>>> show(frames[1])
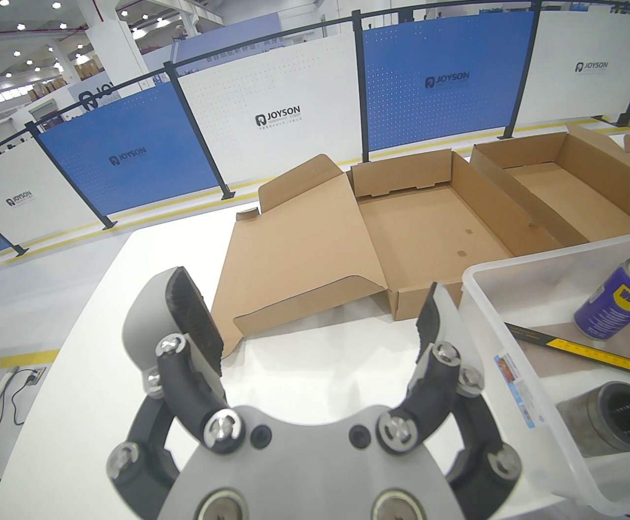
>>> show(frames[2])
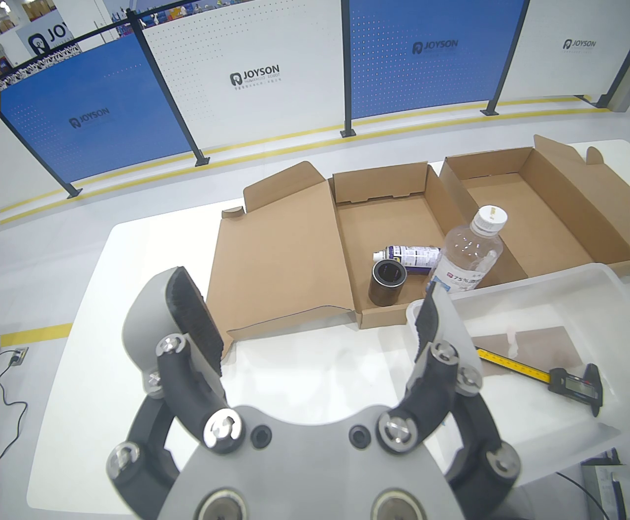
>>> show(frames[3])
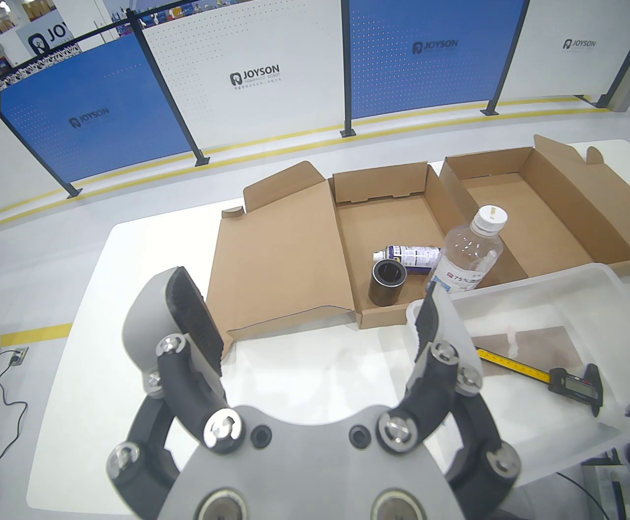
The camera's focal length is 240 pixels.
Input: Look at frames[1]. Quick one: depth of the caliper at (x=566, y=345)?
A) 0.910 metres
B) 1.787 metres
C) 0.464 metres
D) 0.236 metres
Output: D) 0.236 metres
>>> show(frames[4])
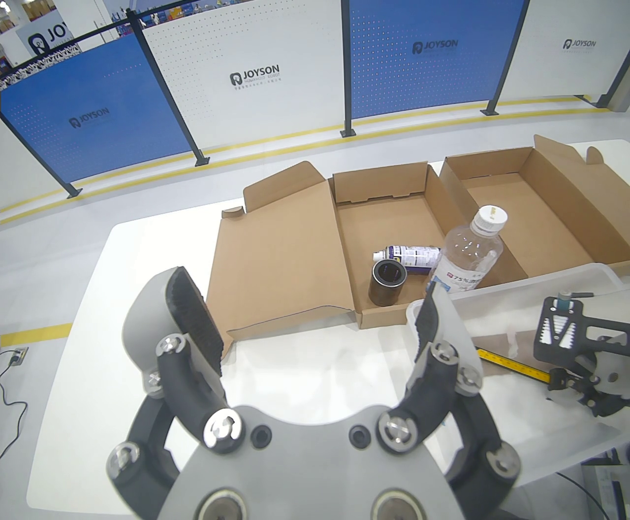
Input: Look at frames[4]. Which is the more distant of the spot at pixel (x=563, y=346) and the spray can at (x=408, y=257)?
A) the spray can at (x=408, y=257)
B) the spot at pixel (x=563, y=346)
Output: A) the spray can at (x=408, y=257)
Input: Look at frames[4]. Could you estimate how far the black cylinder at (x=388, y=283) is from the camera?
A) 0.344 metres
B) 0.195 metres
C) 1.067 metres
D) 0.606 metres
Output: A) 0.344 metres
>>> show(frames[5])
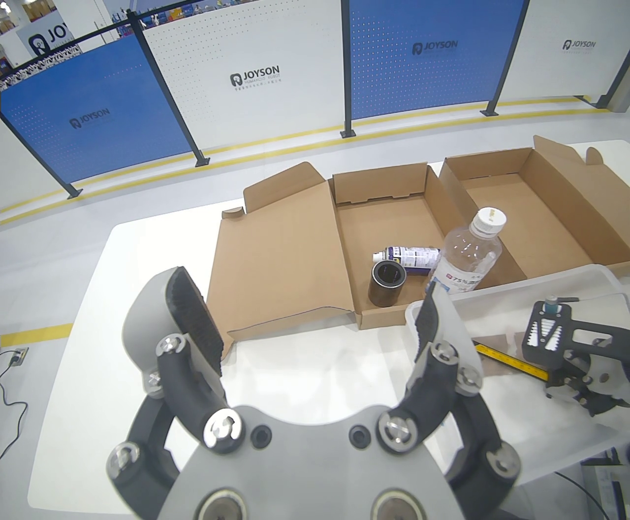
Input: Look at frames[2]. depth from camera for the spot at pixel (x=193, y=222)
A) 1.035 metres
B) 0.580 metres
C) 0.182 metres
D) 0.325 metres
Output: B) 0.580 metres
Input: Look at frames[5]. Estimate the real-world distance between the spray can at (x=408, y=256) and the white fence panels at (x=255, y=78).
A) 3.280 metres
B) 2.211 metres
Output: B) 2.211 metres
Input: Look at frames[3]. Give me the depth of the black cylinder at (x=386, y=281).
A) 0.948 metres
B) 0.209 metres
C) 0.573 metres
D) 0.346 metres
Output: D) 0.346 metres
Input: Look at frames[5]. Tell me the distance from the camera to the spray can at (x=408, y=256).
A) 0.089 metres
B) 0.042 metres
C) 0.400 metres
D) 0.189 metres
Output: C) 0.400 metres
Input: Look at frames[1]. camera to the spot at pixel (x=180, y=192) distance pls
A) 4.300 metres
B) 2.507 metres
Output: B) 2.507 metres
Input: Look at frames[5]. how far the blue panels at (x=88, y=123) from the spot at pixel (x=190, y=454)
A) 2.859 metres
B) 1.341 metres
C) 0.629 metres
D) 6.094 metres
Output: A) 2.859 metres
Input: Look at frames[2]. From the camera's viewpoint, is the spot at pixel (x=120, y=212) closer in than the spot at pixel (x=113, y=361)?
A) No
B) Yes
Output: A) No
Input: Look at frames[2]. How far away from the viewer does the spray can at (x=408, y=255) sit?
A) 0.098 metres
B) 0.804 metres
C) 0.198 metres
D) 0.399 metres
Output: D) 0.399 metres
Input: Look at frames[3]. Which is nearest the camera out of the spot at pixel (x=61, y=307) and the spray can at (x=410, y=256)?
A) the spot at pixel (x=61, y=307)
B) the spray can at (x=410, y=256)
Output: B) the spray can at (x=410, y=256)
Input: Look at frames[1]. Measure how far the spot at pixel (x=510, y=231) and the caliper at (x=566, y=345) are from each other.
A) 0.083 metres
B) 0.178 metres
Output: B) 0.178 metres
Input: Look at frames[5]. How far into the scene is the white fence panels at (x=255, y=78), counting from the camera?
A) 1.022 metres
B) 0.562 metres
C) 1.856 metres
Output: C) 1.856 metres
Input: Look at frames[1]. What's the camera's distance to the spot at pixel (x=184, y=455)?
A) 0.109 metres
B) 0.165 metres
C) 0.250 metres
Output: C) 0.250 metres
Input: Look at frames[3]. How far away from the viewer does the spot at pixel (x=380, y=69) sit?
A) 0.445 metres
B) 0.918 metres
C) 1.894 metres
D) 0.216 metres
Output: C) 1.894 metres
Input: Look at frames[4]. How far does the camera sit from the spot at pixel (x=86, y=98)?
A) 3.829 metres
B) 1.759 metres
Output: B) 1.759 metres
